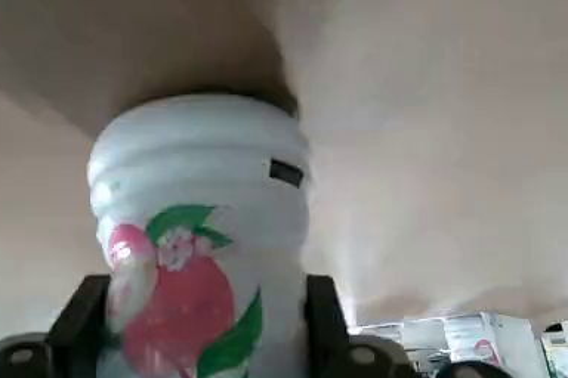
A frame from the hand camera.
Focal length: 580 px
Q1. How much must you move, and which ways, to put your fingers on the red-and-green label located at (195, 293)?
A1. Left: 1 millimetre / up: 17 millimetres / back: 33 millimetres.

